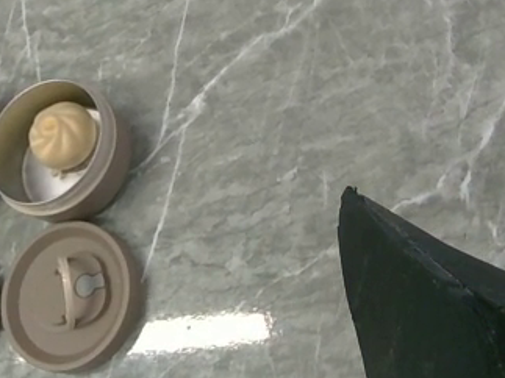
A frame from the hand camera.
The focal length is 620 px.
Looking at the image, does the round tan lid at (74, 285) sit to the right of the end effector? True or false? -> False.
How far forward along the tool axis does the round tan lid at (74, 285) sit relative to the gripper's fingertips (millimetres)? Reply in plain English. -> Looks like 125 mm.
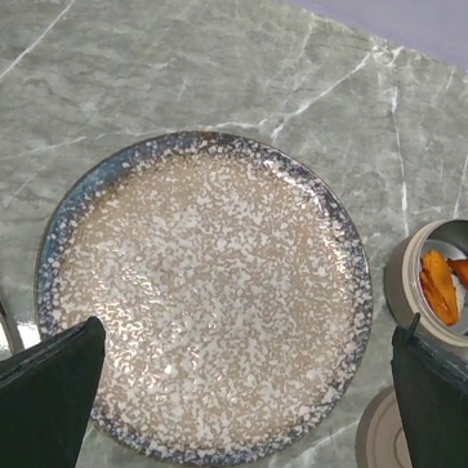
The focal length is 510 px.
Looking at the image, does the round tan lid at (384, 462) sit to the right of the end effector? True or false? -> True.
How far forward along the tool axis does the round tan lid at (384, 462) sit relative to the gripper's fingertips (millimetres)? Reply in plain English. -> Looks like 67 mm.
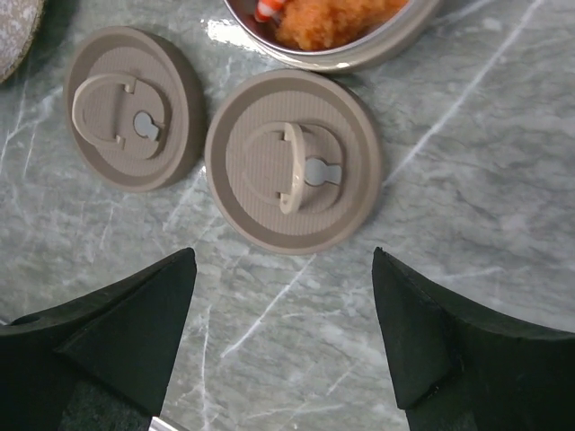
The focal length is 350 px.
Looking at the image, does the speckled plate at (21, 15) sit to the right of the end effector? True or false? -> False.
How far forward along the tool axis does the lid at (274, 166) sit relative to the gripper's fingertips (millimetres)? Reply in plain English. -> Looks like 87 mm.
